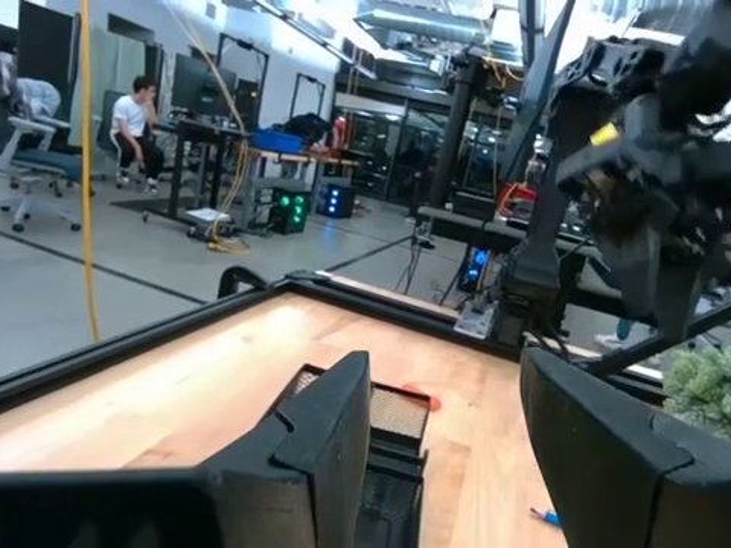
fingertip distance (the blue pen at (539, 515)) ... 14 inches
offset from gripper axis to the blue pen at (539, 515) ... right by 4 inches; down by 11 inches
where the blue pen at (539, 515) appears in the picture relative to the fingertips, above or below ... below
